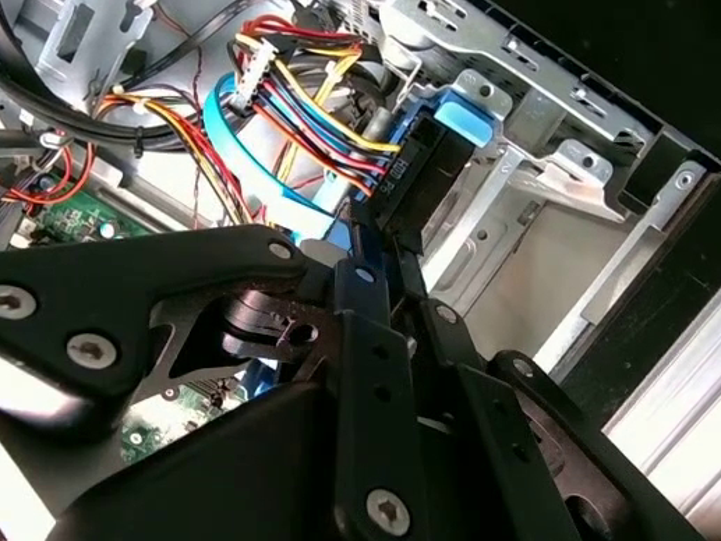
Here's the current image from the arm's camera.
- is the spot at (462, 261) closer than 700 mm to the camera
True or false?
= True.
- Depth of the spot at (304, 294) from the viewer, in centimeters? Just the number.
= 11.3
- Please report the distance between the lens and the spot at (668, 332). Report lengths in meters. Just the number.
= 0.158
